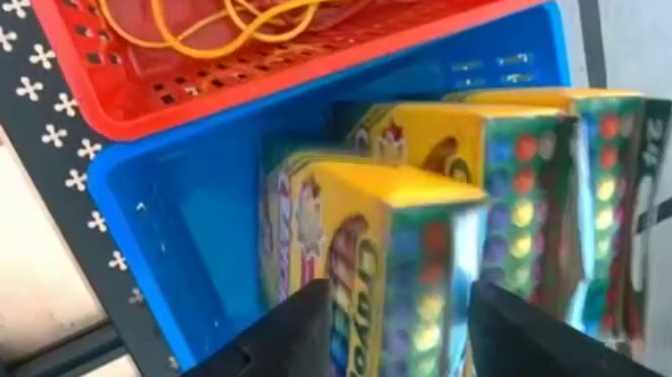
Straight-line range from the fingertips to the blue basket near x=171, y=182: 11.5 cm.
